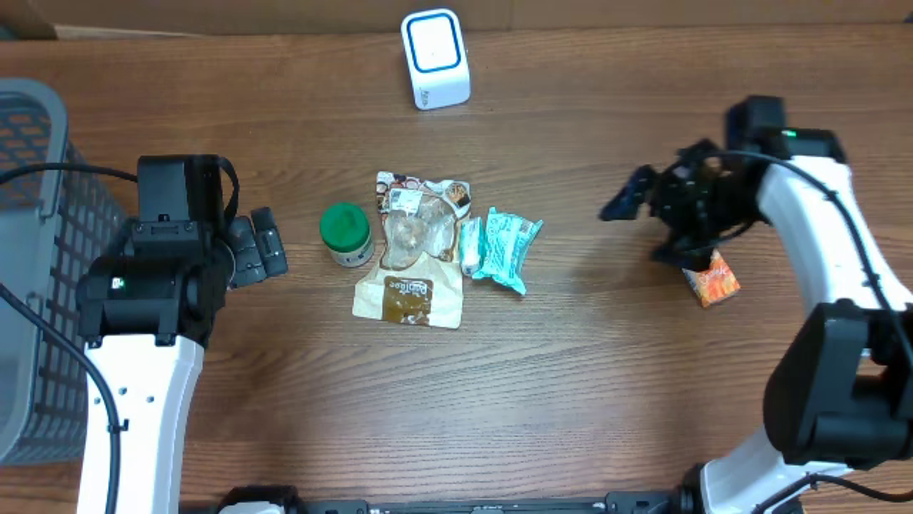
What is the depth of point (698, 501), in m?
0.693
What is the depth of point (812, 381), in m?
0.455
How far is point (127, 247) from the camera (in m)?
0.617
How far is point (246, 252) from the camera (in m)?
0.625
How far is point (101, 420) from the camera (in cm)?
41.1
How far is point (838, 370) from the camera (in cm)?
44.7
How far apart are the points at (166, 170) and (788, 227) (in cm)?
50.6
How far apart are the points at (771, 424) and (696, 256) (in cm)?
28.8
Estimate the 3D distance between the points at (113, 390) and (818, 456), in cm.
49.4
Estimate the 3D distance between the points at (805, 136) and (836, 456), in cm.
28.8
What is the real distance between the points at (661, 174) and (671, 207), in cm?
4.3
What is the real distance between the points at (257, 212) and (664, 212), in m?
0.439
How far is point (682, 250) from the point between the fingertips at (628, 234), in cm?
8.7
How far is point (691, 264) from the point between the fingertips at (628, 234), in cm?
8.8
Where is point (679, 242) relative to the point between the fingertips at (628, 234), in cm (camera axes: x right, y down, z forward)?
3.7, 1.1, -8.4
